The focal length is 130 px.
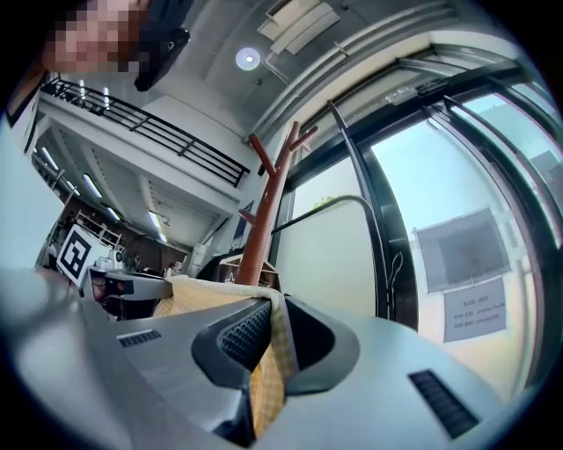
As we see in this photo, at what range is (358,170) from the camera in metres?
0.828

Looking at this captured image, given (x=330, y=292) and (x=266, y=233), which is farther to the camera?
(x=330, y=292)

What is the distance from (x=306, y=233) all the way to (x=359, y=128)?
1.124 metres

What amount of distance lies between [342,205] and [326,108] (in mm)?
2629

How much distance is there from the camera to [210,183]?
203.5cm

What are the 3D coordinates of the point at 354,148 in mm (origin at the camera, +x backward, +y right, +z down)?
(-957, 634, -691)

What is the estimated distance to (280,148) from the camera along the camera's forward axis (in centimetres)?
191.3

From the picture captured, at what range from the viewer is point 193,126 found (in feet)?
7.823

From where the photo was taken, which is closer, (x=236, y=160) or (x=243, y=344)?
(x=243, y=344)

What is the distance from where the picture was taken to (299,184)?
1612 mm

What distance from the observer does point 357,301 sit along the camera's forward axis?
2.004ft

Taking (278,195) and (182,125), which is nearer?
(278,195)

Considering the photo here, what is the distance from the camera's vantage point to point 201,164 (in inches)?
90.38

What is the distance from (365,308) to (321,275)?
356 millimetres

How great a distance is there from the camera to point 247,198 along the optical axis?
191.7cm

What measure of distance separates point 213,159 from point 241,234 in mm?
2166

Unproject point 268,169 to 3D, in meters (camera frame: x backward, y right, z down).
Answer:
(-0.253, -0.025, -0.121)
